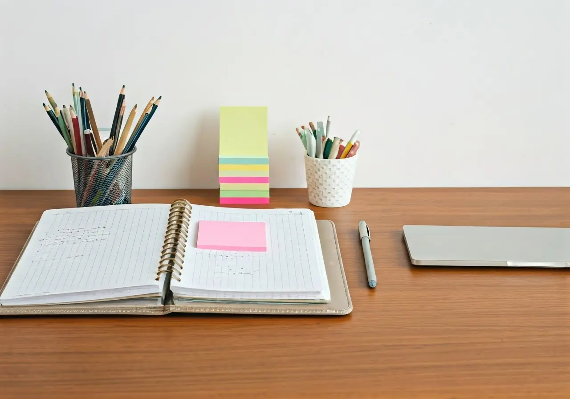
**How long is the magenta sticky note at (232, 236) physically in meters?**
0.079 m

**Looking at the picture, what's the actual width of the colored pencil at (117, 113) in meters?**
0.006 m

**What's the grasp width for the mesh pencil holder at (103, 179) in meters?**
0.074 m

